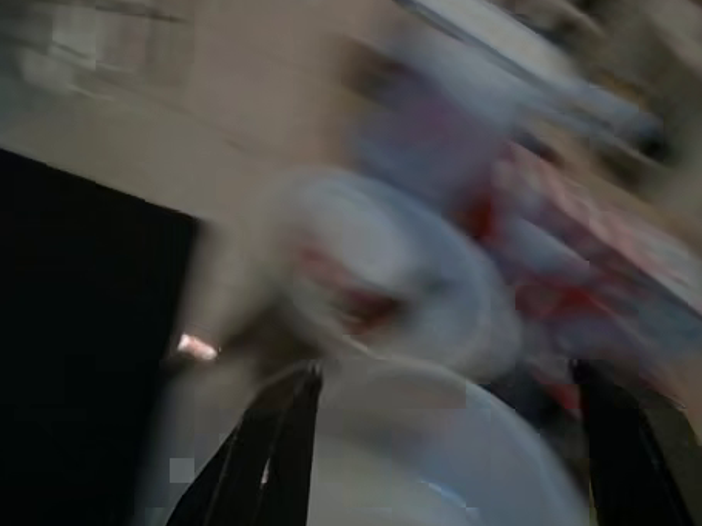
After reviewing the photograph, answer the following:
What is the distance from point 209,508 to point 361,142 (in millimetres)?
352

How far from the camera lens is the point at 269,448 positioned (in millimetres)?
79

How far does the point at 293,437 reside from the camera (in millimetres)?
88

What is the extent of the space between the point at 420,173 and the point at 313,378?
311 millimetres

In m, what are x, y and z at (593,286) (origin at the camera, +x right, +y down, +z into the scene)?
(0.149, 0.014, 0.374)

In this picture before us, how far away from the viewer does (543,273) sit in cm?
38.1

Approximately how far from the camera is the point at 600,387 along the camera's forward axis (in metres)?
0.090

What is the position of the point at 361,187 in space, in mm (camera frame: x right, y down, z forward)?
(7, -46, 382)

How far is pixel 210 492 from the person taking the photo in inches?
2.92

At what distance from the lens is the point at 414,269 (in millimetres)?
356

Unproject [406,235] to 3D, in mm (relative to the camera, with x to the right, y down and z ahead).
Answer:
(34, -16, 373)

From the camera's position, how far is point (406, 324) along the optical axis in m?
0.319

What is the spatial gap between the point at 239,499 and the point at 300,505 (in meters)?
0.017

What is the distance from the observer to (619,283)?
0.369 meters

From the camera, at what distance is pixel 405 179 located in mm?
402
